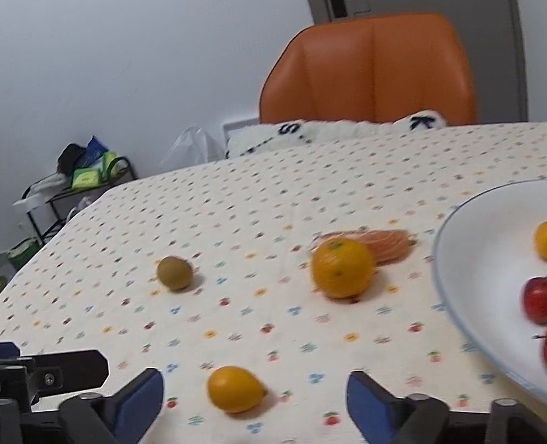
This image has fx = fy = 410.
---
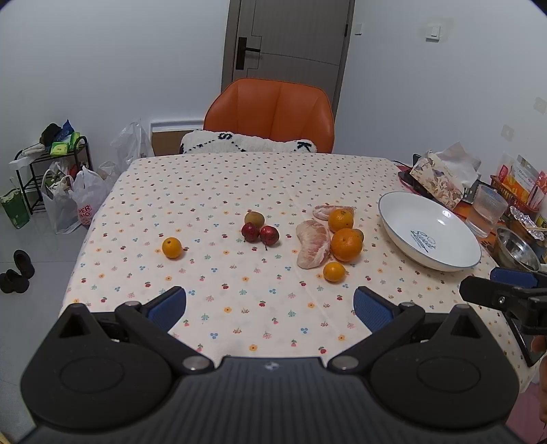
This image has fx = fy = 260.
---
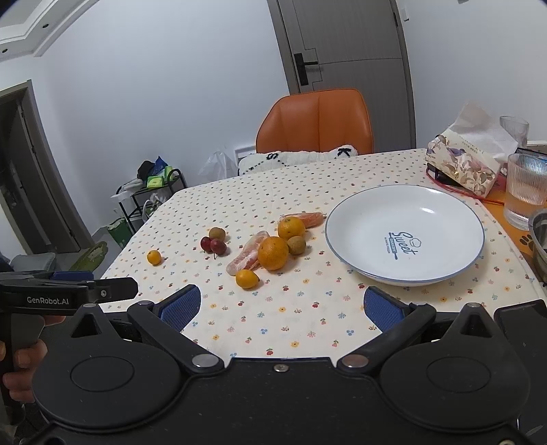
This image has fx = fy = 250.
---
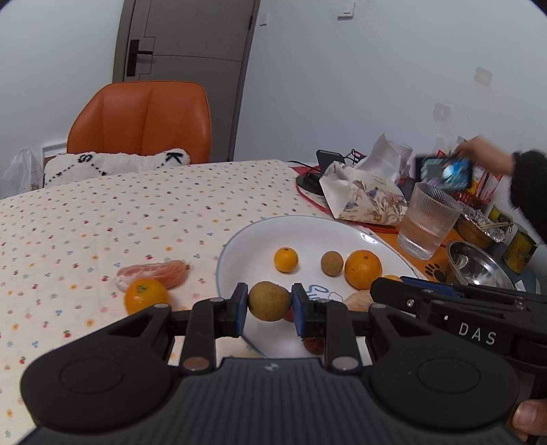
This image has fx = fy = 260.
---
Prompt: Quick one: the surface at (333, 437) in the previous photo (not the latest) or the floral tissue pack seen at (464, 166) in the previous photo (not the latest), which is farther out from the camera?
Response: floral tissue pack seen at (464, 166) in the previous photo (not the latest)

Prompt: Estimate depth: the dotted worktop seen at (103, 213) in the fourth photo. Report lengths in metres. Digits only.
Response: 0.300

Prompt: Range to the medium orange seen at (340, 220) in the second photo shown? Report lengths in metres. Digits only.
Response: 0.360

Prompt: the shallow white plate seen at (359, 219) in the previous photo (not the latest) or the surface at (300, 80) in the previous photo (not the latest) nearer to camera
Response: shallow white plate seen at (359, 219) in the previous photo (not the latest)

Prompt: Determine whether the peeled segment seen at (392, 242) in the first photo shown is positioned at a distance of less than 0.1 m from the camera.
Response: no

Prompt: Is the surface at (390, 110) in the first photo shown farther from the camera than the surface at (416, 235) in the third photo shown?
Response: yes

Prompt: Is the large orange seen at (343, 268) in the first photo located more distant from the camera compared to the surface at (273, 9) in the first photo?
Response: no

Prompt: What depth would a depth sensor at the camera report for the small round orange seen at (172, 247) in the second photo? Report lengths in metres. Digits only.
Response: 0.289

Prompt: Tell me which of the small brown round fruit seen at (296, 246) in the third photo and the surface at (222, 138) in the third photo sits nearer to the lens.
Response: small brown round fruit seen at (296, 246) in the third photo

